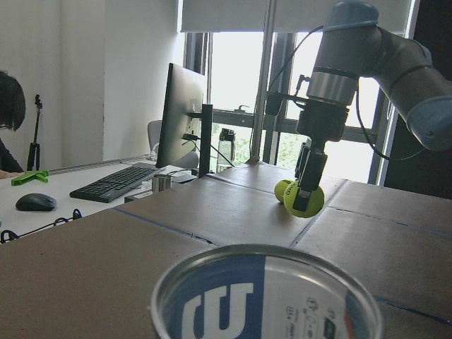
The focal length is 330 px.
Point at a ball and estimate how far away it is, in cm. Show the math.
Position in the image: (278, 190)
Edges: (277, 198), (286, 179)
Size in pixels = sqrt((286 - 277)^2 + (198 - 179)^2) = 21 px
True size: about 5.7 cm
Depth = focal length * true size / size in pixels = 330 * 5.7 / 21 = 89.6 cm
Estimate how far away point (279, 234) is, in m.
0.691
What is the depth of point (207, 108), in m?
1.204
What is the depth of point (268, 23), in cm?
127.3
